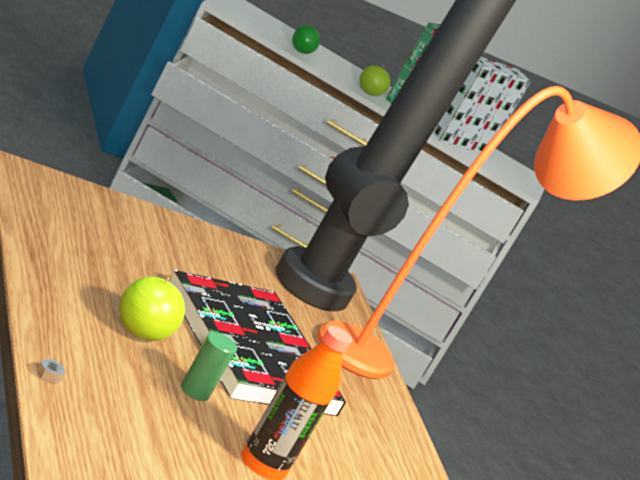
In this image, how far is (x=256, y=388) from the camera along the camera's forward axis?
1948 mm

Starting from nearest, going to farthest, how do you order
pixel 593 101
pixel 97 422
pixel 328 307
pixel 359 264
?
pixel 97 422
pixel 328 307
pixel 359 264
pixel 593 101

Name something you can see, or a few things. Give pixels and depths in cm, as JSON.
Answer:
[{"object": "nut", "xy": [51, 371], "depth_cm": 176.9}, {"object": "book", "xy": [251, 331], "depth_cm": 205.7}]

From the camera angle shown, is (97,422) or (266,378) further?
(266,378)

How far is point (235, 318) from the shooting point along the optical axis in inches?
81.37

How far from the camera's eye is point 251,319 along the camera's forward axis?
208.6cm

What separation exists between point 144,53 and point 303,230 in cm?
64.8

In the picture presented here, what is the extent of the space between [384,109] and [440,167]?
0.665 feet

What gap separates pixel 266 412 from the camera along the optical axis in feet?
5.95

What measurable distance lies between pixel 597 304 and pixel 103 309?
130.08 inches

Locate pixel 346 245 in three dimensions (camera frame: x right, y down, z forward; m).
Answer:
(0.036, 0.008, 2.253)

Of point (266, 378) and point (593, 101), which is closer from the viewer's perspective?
point (266, 378)

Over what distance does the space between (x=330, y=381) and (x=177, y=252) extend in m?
0.49

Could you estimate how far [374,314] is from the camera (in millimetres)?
2171

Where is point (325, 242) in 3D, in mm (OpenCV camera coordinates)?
(8, 3, 2258)

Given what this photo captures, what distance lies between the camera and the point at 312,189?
375.2 cm

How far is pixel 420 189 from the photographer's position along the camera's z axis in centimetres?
375.9

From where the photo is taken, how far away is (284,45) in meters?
3.86
